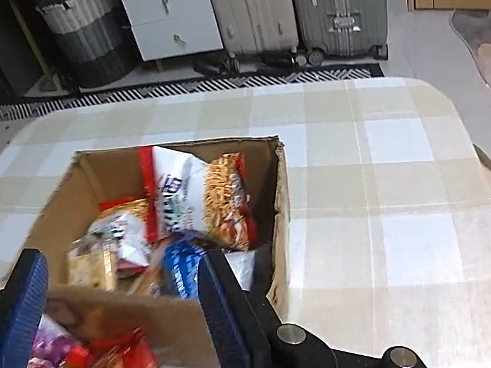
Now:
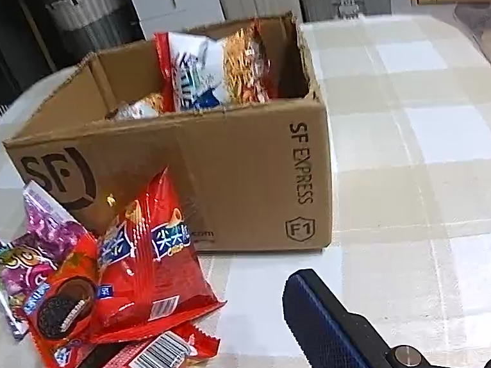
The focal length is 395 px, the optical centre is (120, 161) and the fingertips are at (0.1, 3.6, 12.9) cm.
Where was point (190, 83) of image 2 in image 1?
[172, 210]
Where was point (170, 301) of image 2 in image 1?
out of view
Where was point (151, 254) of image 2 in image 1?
out of view
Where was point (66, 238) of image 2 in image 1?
[62, 347]
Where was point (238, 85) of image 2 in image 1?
[216, 217]
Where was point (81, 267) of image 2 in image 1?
out of view
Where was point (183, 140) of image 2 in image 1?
[157, 312]
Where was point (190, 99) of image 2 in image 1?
[171, 225]
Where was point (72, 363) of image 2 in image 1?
out of view
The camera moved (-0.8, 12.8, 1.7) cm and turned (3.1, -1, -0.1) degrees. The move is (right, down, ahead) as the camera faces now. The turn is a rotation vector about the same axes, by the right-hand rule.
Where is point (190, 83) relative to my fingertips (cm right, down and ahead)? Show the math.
In image 1: (172, 210)
Lens distortion: small
With the camera's turn undone = (172, 210) rotated by (-3.1, 1, 0.1) degrees = (179, 232)
Shift in y = 232 - 83 = 149 px
Pixels from centre = 232 - 161 = 71 px
Depth = (focal length * move down - pixels from centre * move ahead) / shift = (395 * 12.8 - 71 * 1.7) / 149 = (5056 - 120.7) / 149 = 4935.3 / 149 = 33.1 cm
Right of the camera: about 6.0 cm
Down from the camera: about -6.7 cm
From the fingertips = (right, down, depth) - fingertips = (6.0, -6.7, 33.1) - (0.1, 3.6, 12.9) = (5.9, -10.3, 20.2) cm
Between the fingers? no
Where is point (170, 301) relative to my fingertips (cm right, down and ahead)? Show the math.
In image 1: out of view, so can't triangulate
Depth by eye: about 22.3 cm
Right of the camera: about 3.0 cm
Down from the camera: about 8.3 cm
From the fingertips = (right, down, depth) - fingertips = (3.0, 8.3, 22.3) - (0.1, 3.6, 12.9) = (2.9, 4.7, 9.4) cm
Between the fingers? no
